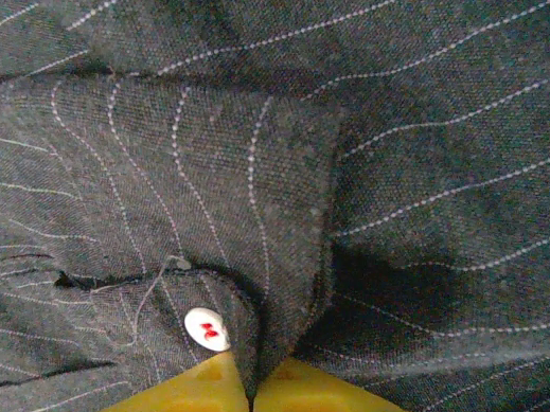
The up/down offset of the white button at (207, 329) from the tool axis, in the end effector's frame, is 8 millimetres up.
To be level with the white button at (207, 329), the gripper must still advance 6 millimetres.
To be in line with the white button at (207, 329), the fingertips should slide 9 millimetres to the left.
